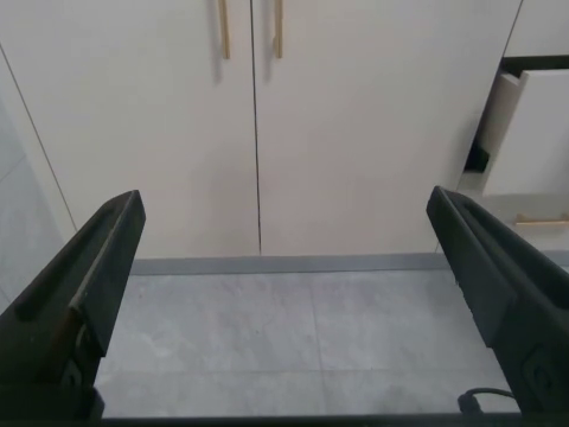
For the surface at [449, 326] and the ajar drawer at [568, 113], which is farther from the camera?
surface at [449, 326]
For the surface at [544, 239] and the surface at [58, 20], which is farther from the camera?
surface at [544, 239]
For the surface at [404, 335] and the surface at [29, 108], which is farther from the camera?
surface at [404, 335]
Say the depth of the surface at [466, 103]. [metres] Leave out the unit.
0.698
